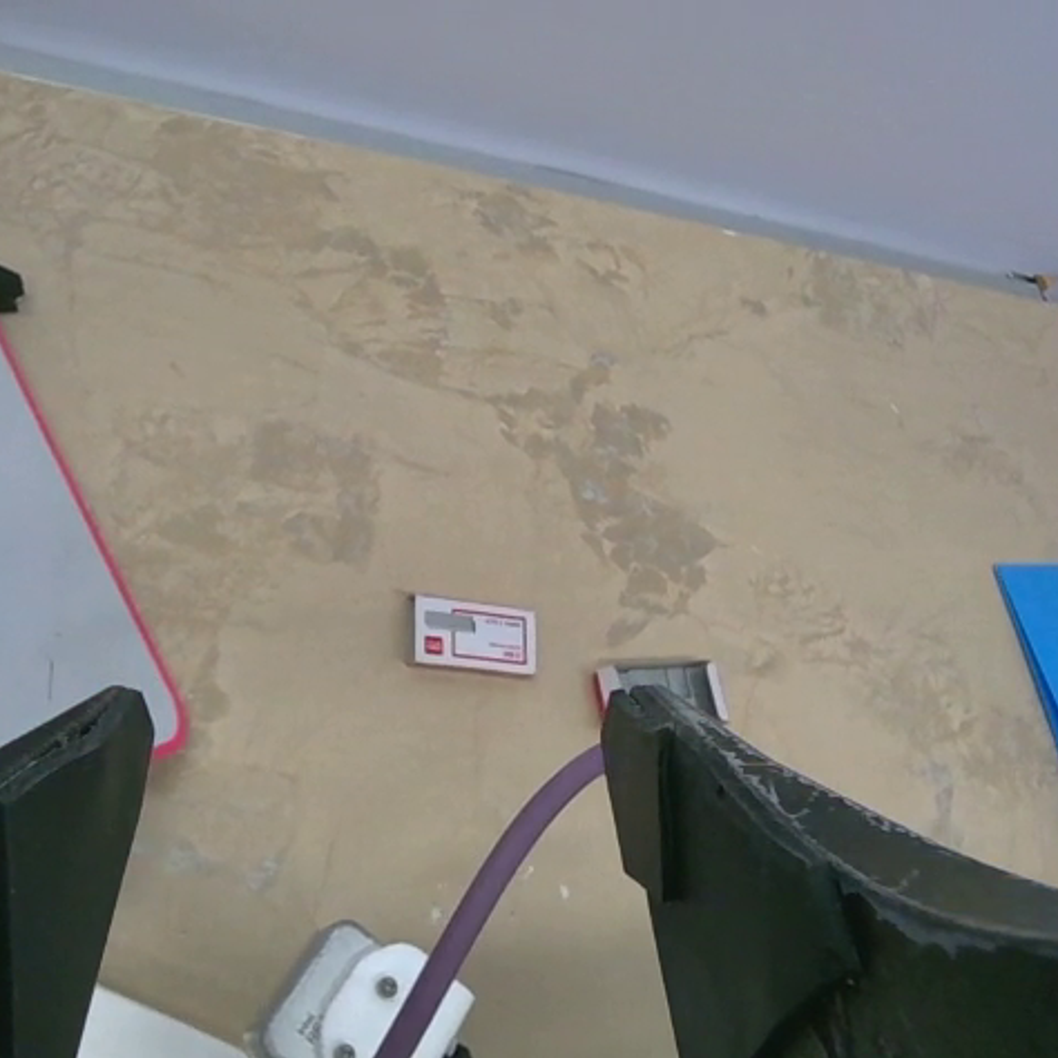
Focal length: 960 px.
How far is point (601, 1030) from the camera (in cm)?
46.9
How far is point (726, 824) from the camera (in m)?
0.100
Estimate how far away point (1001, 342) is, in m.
0.818
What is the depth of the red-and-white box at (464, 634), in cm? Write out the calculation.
True size ≈ 6.7 cm
Edges: (414, 629), (534, 643)
Size in pixels = √((534 - 414)² + (643 - 629)²) = 121 px
Distance from the camera = focal length × true size / size in pixels = 960 × 6.7 / 121 = 53.2 cm
